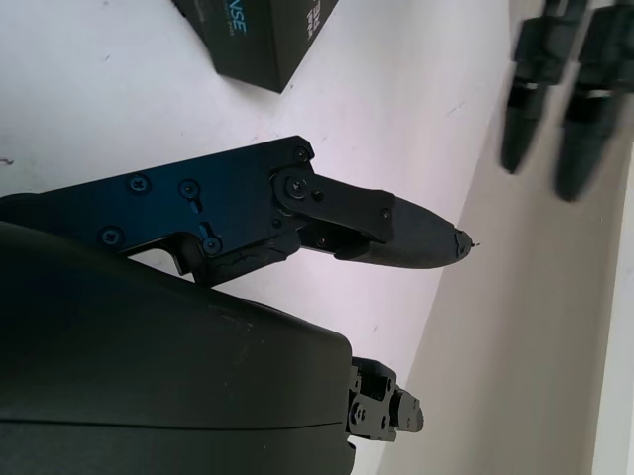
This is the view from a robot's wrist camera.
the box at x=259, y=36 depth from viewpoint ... 18.7cm
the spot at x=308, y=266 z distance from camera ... 34.3cm
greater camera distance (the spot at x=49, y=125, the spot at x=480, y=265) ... the spot at x=480, y=265
